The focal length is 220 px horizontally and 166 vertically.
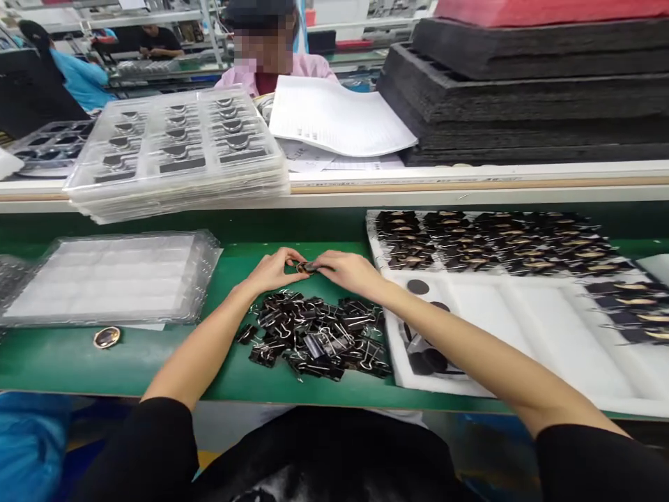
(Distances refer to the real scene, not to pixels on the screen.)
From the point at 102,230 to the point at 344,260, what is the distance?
559mm

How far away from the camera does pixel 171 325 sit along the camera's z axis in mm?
353

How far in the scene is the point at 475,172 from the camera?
34.0 centimetres

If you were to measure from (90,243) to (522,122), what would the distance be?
0.771 meters

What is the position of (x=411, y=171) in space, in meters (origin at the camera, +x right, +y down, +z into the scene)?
(0.100, -0.144, 0.336)

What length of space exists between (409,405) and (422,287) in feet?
0.814

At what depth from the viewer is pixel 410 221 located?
0.542 m

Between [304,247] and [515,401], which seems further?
[304,247]

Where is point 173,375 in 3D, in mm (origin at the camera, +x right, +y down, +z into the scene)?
(-213, 223, 250)

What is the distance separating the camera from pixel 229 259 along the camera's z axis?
0.486 metres

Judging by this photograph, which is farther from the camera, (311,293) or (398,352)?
(311,293)

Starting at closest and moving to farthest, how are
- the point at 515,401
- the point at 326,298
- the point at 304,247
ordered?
1. the point at 515,401
2. the point at 326,298
3. the point at 304,247

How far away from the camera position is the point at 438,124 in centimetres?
29.4

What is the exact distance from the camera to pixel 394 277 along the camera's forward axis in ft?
1.517

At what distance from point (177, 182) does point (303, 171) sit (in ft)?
0.584

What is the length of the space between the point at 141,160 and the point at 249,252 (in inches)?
13.44

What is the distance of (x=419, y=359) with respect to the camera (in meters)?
0.375

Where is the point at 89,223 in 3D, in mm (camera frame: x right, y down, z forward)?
(-561, -84, 387)

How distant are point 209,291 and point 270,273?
15.0 cm

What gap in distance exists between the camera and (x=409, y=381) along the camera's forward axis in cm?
34.2

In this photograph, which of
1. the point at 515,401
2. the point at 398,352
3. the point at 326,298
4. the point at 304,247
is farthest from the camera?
the point at 304,247

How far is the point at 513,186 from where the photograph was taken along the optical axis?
0.345m
